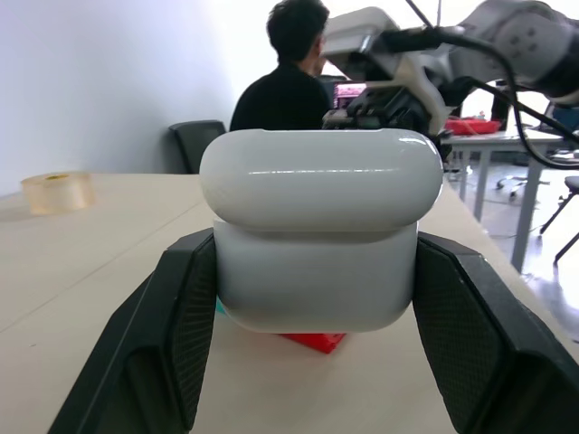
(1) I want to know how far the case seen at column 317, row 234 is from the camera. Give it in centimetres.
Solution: Approximately 8.4 centimeters
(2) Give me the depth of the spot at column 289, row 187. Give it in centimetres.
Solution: Approximately 7.7 centimeters
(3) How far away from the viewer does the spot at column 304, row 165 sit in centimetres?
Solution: Approximately 7.7 centimeters
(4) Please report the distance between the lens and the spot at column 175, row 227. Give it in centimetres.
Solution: Approximately 54.7 centimeters
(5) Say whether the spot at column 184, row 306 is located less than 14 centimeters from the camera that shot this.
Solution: Yes
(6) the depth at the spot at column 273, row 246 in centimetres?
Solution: Approximately 8.4 centimeters
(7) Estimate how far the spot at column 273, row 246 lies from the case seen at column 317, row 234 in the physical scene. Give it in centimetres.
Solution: Approximately 1.1 centimeters
